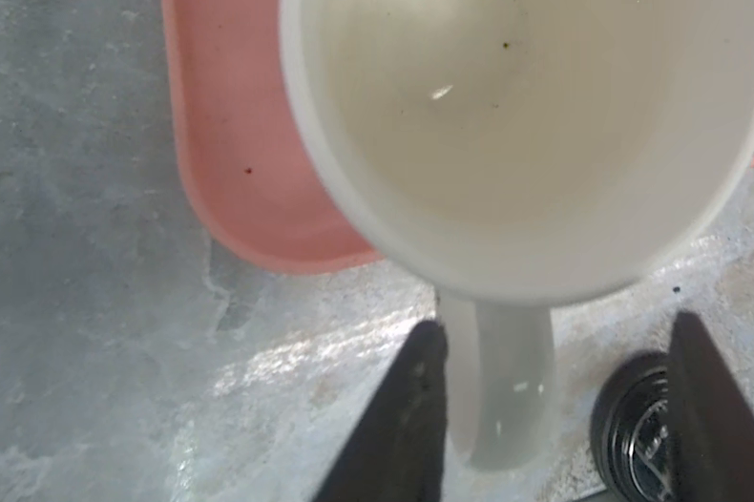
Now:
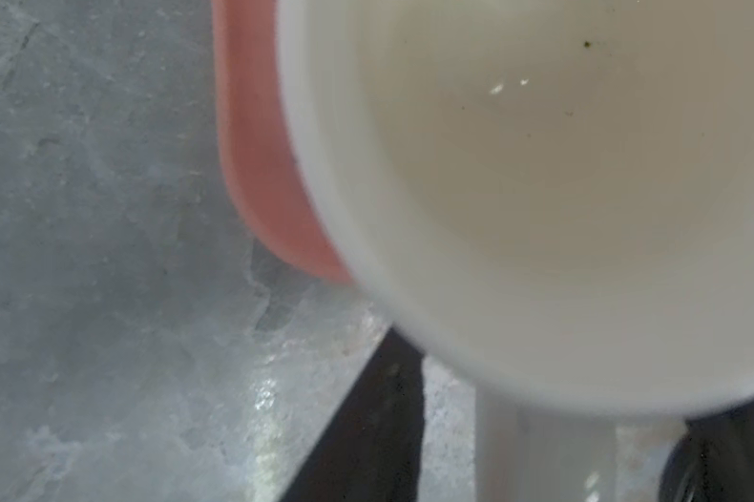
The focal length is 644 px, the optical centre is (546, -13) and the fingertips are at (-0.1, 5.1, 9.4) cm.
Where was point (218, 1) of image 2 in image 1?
[170, 31]
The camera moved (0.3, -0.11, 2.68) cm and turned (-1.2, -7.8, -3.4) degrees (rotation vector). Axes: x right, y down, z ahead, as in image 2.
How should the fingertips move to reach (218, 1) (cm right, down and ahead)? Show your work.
In image 1: (170, 31)
Lens distortion: small
Without the rotation = (170, 31) rotated by (1.2, 7.8, 3.4) degrees = (278, -3)
Shift in x = 278 - 218 = 60 px
Pixels from centre = 278 - 546 = -268 px
Depth = (focal length * move right - pixels from centre * move ahead) / shift = (644 * 0.3 - (-268) * 2.68) / 60 = (193.2 - (-718.24)) / 60 = 911.44 / 60 = 15.2 cm
Right of the camera = (x - centre x) * depth / focal length = (218 - 546) * 15.2 / 644 = -7.7 cm
Down from the camera = (y - centre y) * depth / focal length = (1 - (-13)) * 15.2 / 644 = 0.3 cm
Offset = (right, down, depth) - fingertips = (-7.7, 0.3, 15.2) - (-0.1, 5.1, 9.4) = (-7.6, -4.8, 5.8) cm
Would the fingertips close on that exact spot? no
